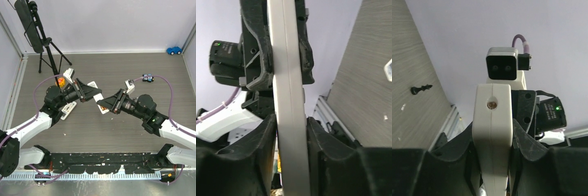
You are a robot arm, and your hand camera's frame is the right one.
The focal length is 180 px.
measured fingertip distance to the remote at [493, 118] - 6.4 centimetres
